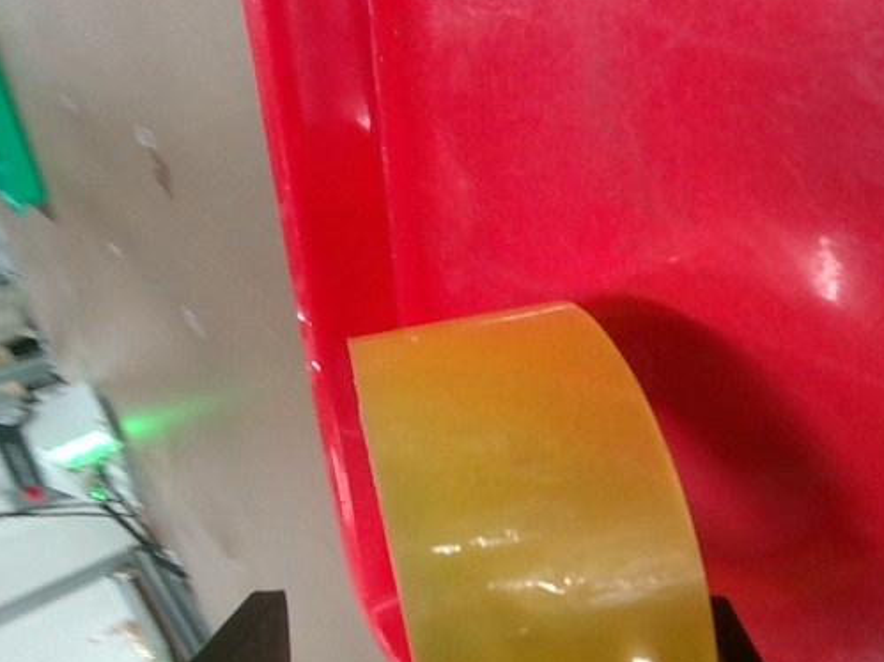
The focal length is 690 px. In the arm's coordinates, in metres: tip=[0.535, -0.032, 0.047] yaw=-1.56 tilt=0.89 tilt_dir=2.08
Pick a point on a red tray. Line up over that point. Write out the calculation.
Red tray: pixel (808, 160)
Where the gripper would land: (628, 517)
Offset right in the picture ≈ 0.035 m
Offset up in the picture ≈ 0.104 m
Picture right, in the arm's axes = (cos(yaw), sin(yaw)) = (cos(-1.56), sin(-1.56)) = (0.011, -1.000)
Picture up, in the arm's axes = (-sin(yaw), cos(yaw)) = (1.000, 0.011)
Move = offset right × picture right + offset up × picture up = 0.035 × (0.011, -1.000) + 0.104 × (1.000, 0.011) = (0.104, -0.034) m
Goal = tip + move = (0.535, -0.032) + (0.104, -0.034) = (0.639, -0.066) m
Distance to move = √(0.104² + (-0.034)²) = 0.109 m
Already lined up (within 0.02 m)? 0.109 ≥ 0.02, so no
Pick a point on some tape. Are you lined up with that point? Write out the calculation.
Tape: pixel (551, 585)
Where the gripper would land: (628, 517)
Offset right in the picture ≈ 0.034 m (measured in the arm's xy plane; from this camera angle, the point appears left of the landing spot)
Offset up in the picture ≈ 0.046 m (measured in the arm's xy plane; from this camera angle, the point appears below the landing spot)
Picture right, in the arm's axes = (cos(yaw), sin(yaw)) = (cos(-1.56), sin(-1.56)) = (0.011, -1.000)
Picture up, in the arm's axes = (-sin(yaw), cos(yaw)) = (1.000, 0.011)
Move = offset right × picture right + offset up × picture up = 0.034 × (0.011, -1.000) + 0.046 × (1.000, 0.011) = (0.046, -0.033) m
Goal = tip + move = (0.535, -0.032) + (0.046, -0.033) = (0.581, -0.065) m
Distance to move = √(0.046² + (-0.033)²) = 0.057 m
Lined up (within 0.02 m)? 0.057 ≥ 0.02, so no
